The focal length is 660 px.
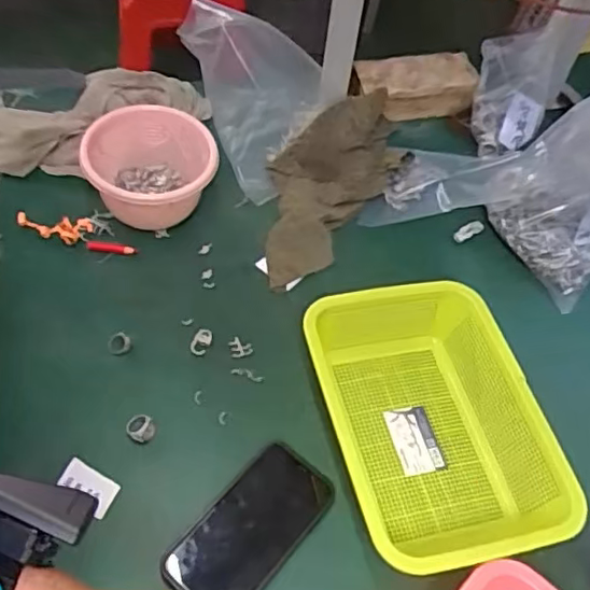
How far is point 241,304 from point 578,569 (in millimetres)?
413

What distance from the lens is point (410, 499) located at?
24.16 inches

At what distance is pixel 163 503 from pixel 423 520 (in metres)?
0.236

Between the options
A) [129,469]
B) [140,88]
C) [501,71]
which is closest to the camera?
[129,469]

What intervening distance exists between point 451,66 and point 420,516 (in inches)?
24.33

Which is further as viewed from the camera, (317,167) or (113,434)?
(317,167)

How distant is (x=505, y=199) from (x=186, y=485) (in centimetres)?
48.8

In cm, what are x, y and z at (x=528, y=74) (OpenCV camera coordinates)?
(29.8, -28.2, 86.1)

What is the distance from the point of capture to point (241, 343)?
68.6cm

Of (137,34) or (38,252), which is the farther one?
(137,34)

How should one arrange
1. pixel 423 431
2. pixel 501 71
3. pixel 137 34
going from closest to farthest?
pixel 423 431, pixel 501 71, pixel 137 34

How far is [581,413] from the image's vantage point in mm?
718

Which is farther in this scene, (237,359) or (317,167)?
(317,167)

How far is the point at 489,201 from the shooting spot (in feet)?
2.589

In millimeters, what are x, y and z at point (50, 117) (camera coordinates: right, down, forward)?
(-294, -212, 782)

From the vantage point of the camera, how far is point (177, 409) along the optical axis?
635mm

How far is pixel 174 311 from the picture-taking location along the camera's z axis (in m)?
0.694

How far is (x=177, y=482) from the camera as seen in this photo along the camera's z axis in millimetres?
591

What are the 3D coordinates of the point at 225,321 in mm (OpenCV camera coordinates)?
(-74, 28, 695)

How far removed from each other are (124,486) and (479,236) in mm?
507

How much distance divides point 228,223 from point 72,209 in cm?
18.0

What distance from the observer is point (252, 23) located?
2.507 feet

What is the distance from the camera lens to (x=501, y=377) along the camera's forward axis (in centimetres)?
65.1
